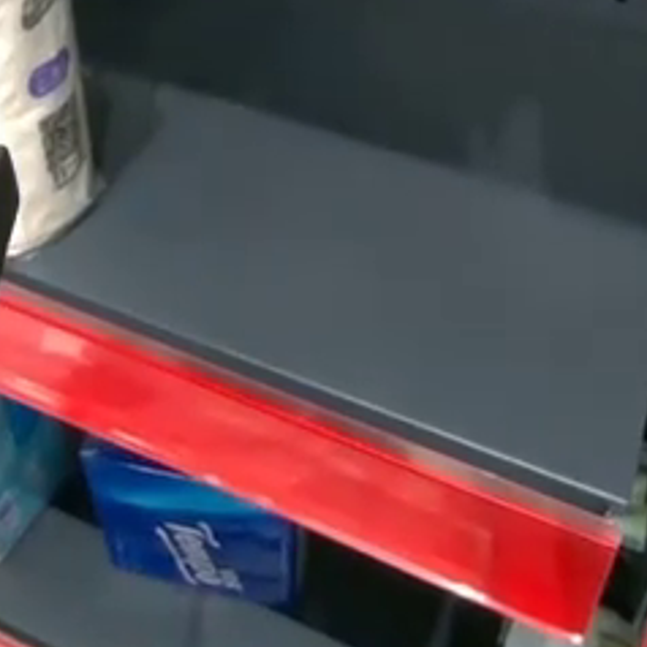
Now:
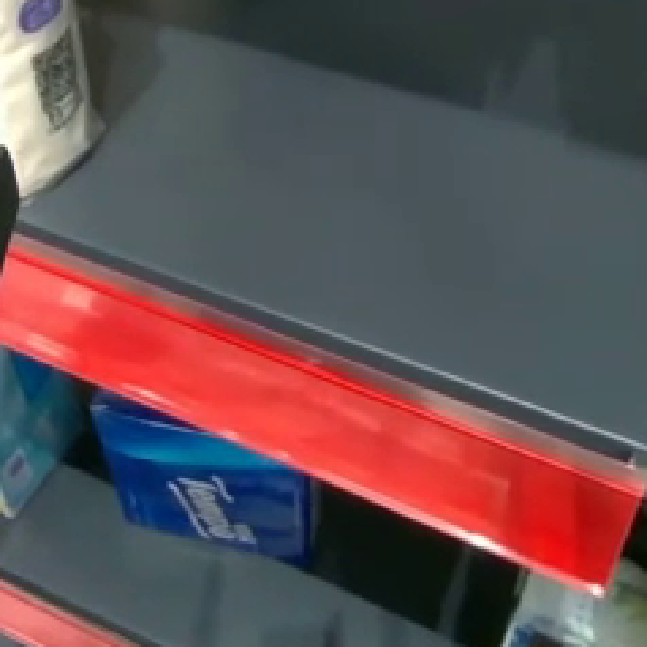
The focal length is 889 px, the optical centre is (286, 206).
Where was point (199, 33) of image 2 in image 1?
[196, 92]
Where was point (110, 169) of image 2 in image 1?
[108, 225]
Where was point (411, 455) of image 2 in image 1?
[397, 506]
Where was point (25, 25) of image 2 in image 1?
[34, 91]
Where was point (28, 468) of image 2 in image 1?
[16, 513]
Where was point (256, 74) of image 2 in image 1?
[251, 133]
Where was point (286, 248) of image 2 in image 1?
[279, 304]
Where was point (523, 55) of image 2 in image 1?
[506, 118]
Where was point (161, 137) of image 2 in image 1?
[159, 193]
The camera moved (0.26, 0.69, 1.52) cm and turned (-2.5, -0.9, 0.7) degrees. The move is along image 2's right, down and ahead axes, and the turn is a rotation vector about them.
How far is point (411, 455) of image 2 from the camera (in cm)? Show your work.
In image 1: (397, 506)
Lens distortion: small
Without the rotation = (397, 506) rotated by (2.5, 0.9, -0.7) degrees = (413, 463)
Shift in y = 463 − 455 = 8 px, too small to triangulate
Depth by eye ≈ 29.0 cm
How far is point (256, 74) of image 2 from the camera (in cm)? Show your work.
In image 1: (251, 133)
Lens distortion: small
Without the rotation = (251, 133) rotated by (2.5, 0.9, -0.7) degrees = (264, 94)
Shift in y = 94 − 74 = 20 px
Pixels from centre = 94 − 206 = -112 px
Depth = (focal length × move down − pixels from centre × move ahead) / shift = (889 × 0.69 − (-112) × 1.52) / 20 = (613.41 − (-170.24)) / 20 = 783.65 / 20 = 39.2 cm
